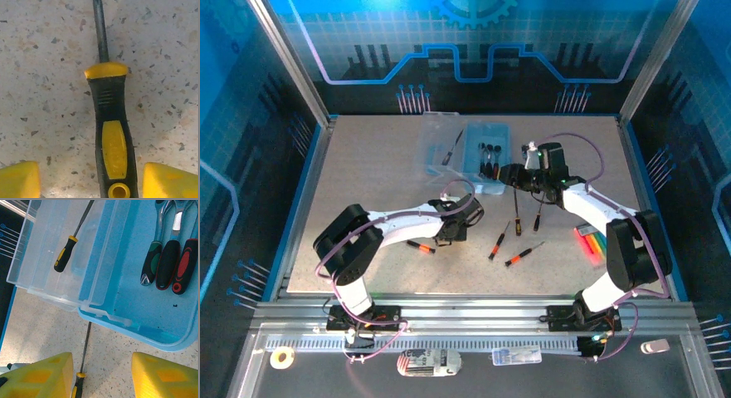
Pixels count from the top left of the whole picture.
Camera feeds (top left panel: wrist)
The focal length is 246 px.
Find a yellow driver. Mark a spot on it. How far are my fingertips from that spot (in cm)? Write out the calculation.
Where the fingertips would meet: at (90, 175), depth ≈ 9.3 cm
Yellow driver: at (113, 142), depth ≈ 9.1 cm
Forward = object depth - fingertip depth = 9.1 - 9.3 = -0.2 cm
Right of the fingertips ≈ 0.9 cm
Down from the fingertips ≈ -1.3 cm
Total distance = sqrt(forward^2 + right^2 + down^2) = sqrt((-0.2)^2 + 0.9^2 + (-1.3)^2) = 1.6 cm
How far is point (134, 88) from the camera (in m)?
0.10
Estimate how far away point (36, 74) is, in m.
0.11
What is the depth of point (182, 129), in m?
0.10
